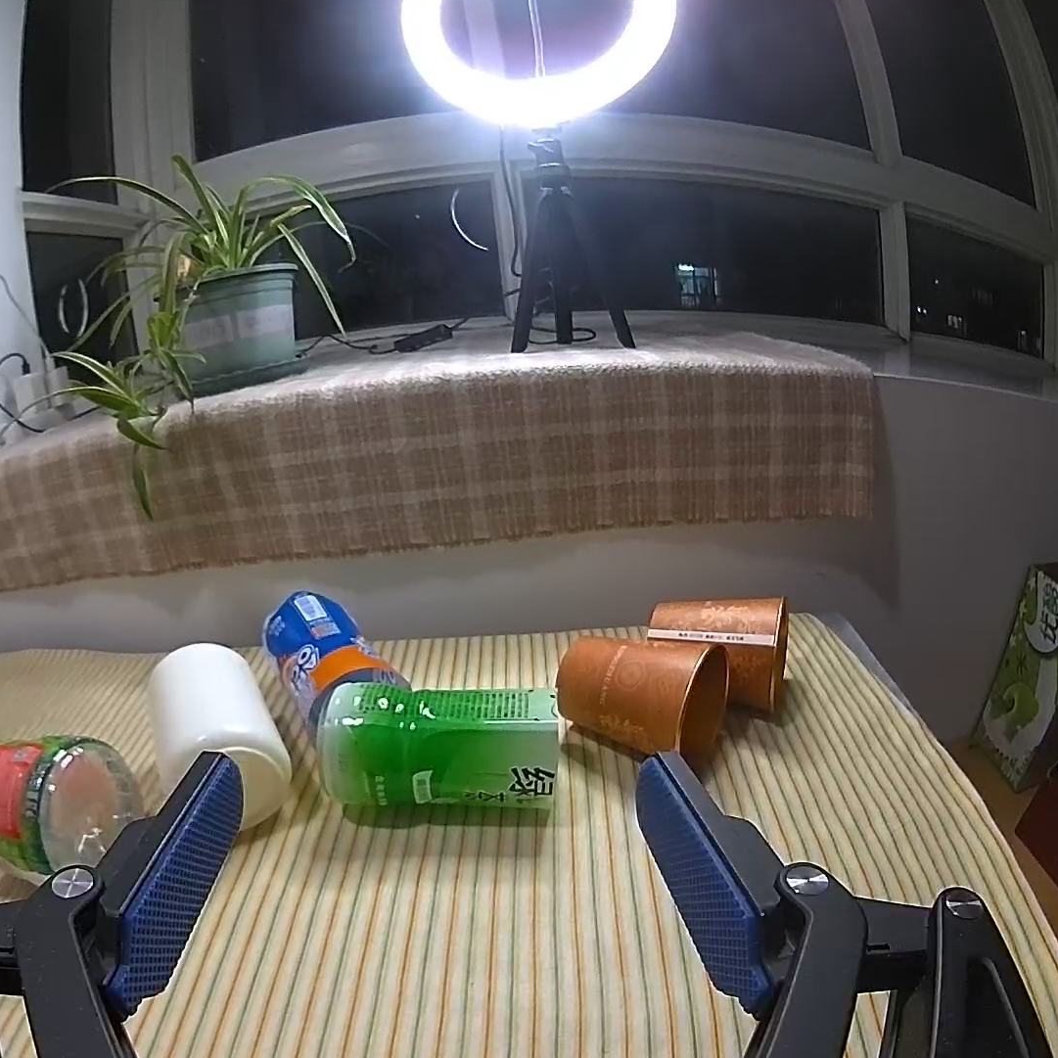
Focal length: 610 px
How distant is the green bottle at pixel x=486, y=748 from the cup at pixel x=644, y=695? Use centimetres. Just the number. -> 8
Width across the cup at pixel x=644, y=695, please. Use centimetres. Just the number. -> 5
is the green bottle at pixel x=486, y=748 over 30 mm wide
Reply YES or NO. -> YES
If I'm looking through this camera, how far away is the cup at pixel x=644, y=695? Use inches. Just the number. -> 11
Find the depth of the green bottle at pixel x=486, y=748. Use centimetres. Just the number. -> 27
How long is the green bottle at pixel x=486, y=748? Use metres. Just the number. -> 0.11
